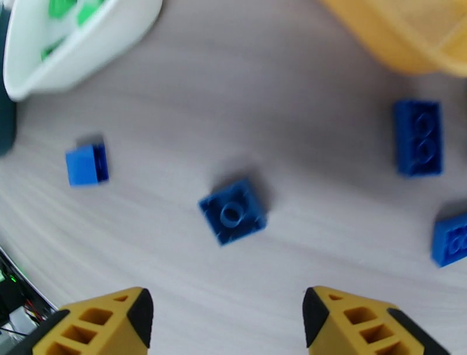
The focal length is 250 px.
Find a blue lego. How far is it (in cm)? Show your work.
Position in the image: (234, 212)
Endpoints: (210, 225), (258, 201)
Size in pixels = √((258 - 210)² + (225 - 201)²) = 54 px
Physical size ≈ 3.3 cm
Depth = focal length × physical size / size in pixels = 250 × 3.3 / 54 = 15.3 cm
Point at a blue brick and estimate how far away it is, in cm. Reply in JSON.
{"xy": [419, 129], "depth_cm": 11.3}
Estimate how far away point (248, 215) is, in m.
0.145
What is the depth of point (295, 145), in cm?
15.0
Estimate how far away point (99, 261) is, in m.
0.205
